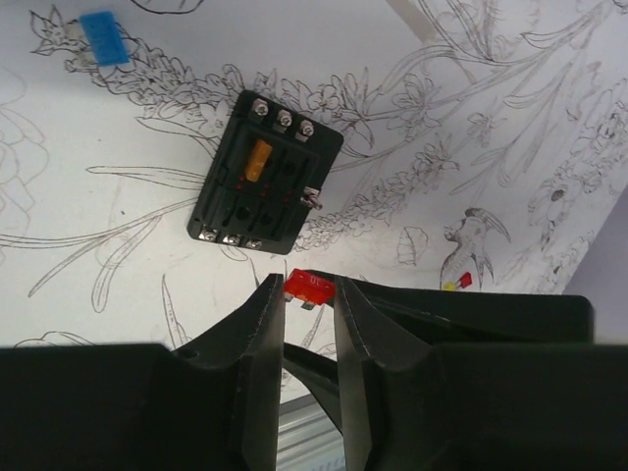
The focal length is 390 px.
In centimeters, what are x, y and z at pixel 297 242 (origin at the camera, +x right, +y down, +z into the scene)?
(-1.1, 0.4, 26.2)

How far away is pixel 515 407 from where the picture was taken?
3.1 cm

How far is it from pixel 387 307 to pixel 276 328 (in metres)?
0.069

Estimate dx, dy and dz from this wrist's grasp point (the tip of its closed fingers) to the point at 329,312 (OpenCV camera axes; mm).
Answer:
(18, 44, 167)

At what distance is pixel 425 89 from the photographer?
0.252 metres

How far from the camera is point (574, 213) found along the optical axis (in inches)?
18.23

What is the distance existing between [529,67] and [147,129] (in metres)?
0.280

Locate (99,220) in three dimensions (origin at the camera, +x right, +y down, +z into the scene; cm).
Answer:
(-10.7, -0.8, 18.9)

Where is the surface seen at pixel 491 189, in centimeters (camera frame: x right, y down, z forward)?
(16.1, -4.3, 34.8)

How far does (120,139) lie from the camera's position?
0.578 ft

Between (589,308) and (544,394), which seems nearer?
(544,394)

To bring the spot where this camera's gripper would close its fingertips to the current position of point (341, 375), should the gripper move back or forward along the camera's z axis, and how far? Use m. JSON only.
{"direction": "back", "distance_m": 0.026}

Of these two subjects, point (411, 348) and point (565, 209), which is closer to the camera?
point (411, 348)

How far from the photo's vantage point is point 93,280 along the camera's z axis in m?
0.203

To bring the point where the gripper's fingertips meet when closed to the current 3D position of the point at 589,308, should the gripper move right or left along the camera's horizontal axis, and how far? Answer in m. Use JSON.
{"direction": "right", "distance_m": 0.117}

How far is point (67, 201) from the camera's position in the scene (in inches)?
6.99

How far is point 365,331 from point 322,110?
163 millimetres

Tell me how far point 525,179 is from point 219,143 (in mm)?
304

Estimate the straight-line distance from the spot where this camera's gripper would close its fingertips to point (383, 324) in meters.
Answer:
0.061

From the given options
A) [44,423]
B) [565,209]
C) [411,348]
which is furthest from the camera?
[565,209]

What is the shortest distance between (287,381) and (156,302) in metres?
0.155

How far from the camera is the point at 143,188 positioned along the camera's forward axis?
0.631 feet

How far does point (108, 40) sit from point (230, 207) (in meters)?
0.089

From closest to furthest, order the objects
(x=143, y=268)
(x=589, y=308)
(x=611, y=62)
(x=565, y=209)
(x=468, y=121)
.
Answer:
1. (x=589, y=308)
2. (x=143, y=268)
3. (x=468, y=121)
4. (x=611, y=62)
5. (x=565, y=209)

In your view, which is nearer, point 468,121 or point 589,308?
point 589,308

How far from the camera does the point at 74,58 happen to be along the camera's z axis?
15.3 centimetres

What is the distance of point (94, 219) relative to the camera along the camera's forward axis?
188mm
